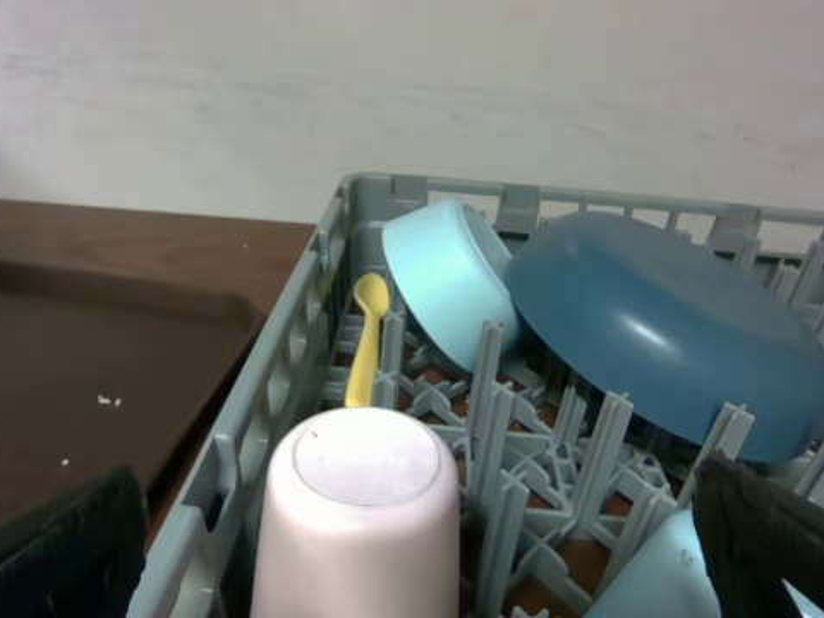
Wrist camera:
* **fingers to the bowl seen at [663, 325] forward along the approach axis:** 6.9 inches
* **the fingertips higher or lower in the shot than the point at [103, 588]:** Higher
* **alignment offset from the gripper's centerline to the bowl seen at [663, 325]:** Right by 4.9 inches, down by 2.0 inches
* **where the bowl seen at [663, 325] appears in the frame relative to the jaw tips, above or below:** Above
